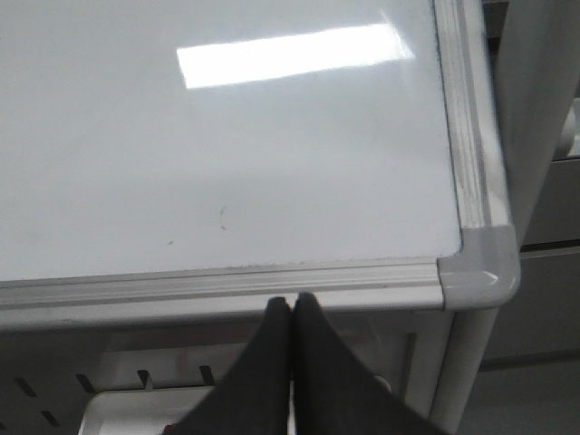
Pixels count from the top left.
[request] Depth reading at the grey perforated panel @ x=110, y=381 in centimeters? Digits only.
[reply] 30.3
[request] is the camera less than 50 centimetres away from the point at x=72, y=41
Answer yes or no.
[reply] yes
[request] Tell me the distance between the camera and the point at x=341, y=241. Give it in centimeters. Digits only.
[reply] 18.3
[request] How far away from the viewer does the point at x=117, y=101 sit in centimeters? Digits only.
[reply] 19.6
